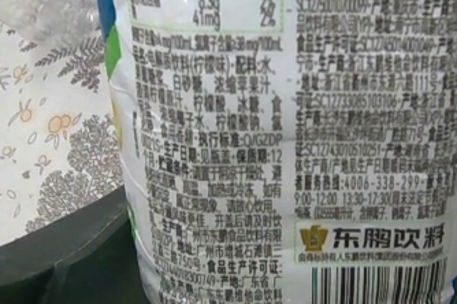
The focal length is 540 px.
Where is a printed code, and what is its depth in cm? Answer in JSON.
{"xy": [382, 296], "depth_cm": 8.2}
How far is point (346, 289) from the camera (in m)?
0.081
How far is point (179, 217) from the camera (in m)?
0.078
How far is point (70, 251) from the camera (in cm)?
8.0
